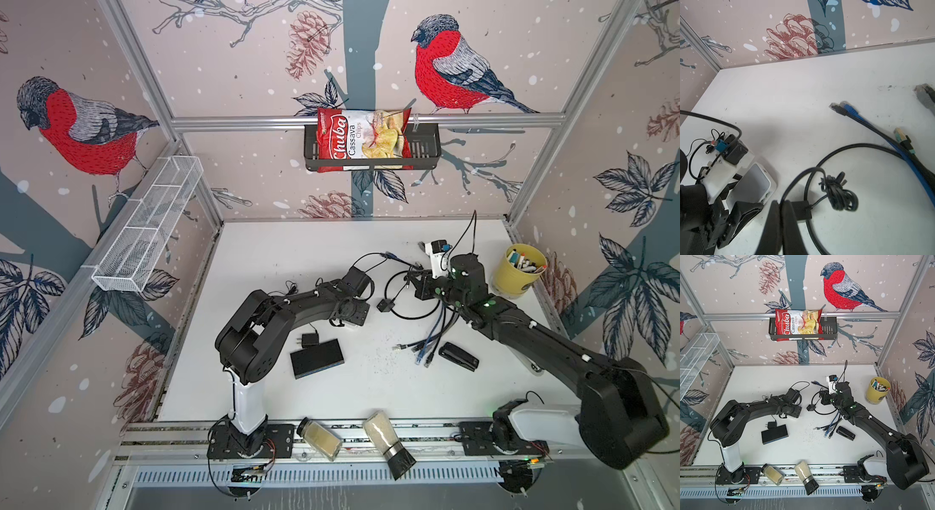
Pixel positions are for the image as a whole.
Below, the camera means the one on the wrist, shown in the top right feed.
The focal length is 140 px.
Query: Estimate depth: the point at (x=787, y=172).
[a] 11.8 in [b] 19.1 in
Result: [a]
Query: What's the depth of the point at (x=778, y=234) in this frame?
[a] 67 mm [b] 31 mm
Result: [a]
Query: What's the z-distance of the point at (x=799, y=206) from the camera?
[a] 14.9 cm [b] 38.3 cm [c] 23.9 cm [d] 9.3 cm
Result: [c]
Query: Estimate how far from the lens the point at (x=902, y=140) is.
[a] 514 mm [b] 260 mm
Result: [b]
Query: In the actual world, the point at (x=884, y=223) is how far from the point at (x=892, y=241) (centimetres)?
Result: 2.0 cm
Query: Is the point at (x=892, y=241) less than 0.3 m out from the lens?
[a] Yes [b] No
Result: [a]
